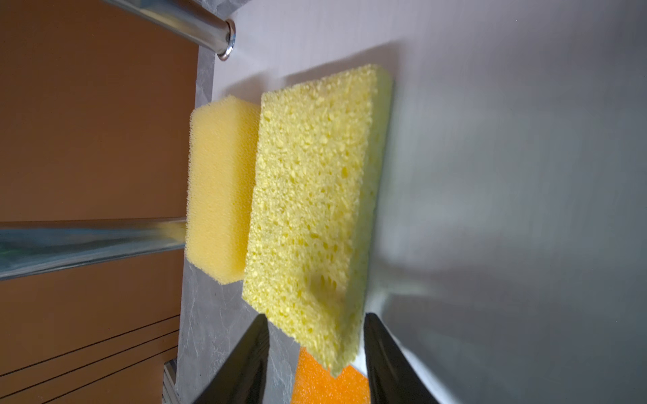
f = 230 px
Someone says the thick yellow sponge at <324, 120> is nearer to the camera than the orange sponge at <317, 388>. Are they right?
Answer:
yes
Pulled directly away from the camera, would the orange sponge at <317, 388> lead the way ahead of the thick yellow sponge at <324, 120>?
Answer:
yes
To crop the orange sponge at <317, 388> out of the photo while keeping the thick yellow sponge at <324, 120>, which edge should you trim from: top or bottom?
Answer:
bottom
